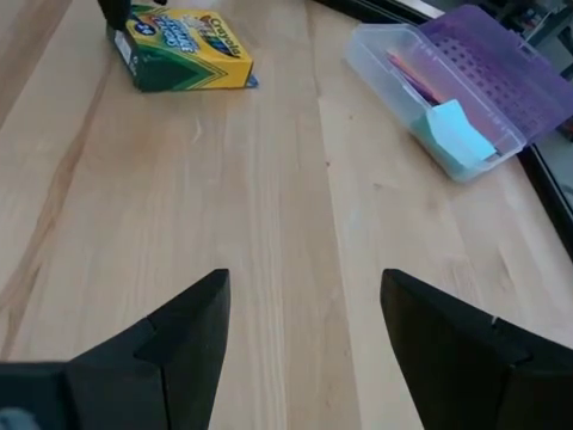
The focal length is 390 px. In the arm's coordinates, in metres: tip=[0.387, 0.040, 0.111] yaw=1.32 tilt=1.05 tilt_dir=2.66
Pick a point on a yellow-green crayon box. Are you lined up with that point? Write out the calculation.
Yellow-green crayon box: pixel (179, 47)
Spot straight below the gripper: (200, 385)
Gap right in the picture ≈ -0.051 m
Gap up in the picture ≈ 0.233 m
Picture right, in the arm's axes = (cos(yaw), sin(yaw)) = (cos(1.32), sin(1.32)) = (0.248, 0.969)
Picture up, in the arm's axes = (-sin(yaw), cos(yaw)) = (-0.969, 0.248)
Move = gap right * picture right + gap up * picture up = -0.051 * (0.248, 0.969) + 0.233 * (-0.969, 0.248) = (-0.238, 0.008) m
New position = tip + move = (0.387, 0.040) + (-0.238, 0.008) = (0.149, 0.048) m
Length of the move = sqrt((-0.238)^2 + 0.008^2) = 0.238 m
Lined up (within 0.02 m)? 0.238 >= 0.02, so no
